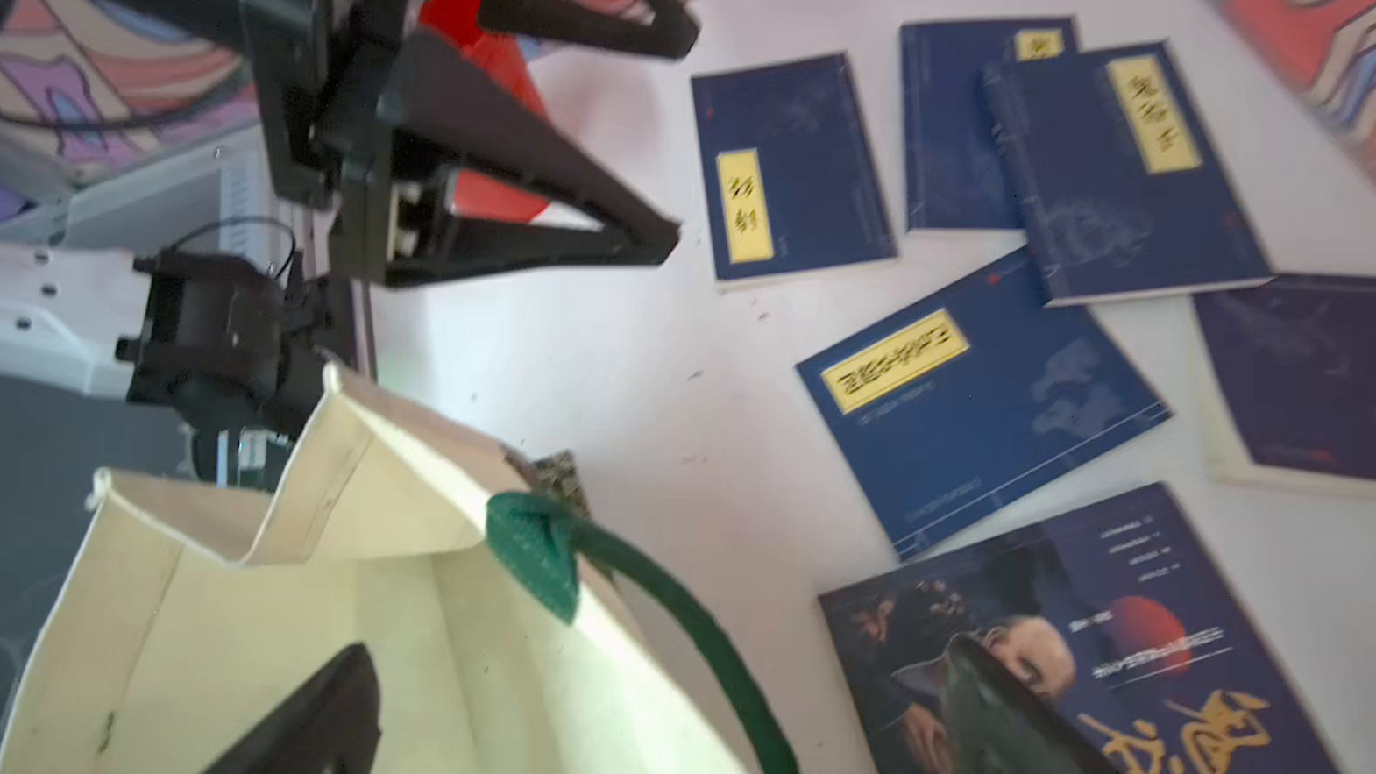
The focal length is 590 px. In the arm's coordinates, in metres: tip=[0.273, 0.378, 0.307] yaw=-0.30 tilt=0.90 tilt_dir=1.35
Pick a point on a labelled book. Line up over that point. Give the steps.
Labelled book: pixel (982, 389)
Spot straight below the gripper: (722, 643)
Offset right in the image ≈ 0.178 m
Offset up in the image ≈ 0.144 m
Image right, in the arm's axes = (cos(yaw), sin(yaw)) = (cos(-0.30), sin(-0.30)) = (0.955, -0.296)
Image up, in the arm's axes = (-sin(yaw), cos(yaw)) = (0.296, 0.955)
Move = offset right × image right + offset up × image up = 0.178 × (0.955, -0.296) + 0.144 × (0.296, 0.955) = (0.213, 0.085) m
New position = tip + move = (0.273, 0.378) + (0.213, 0.085) = (0.486, 0.463) m
Length of the move = √(0.213² + 0.085²) = 0.229 m
Lined up before moving (within 0.02 m)? 0.229 ≥ 0.02, so no
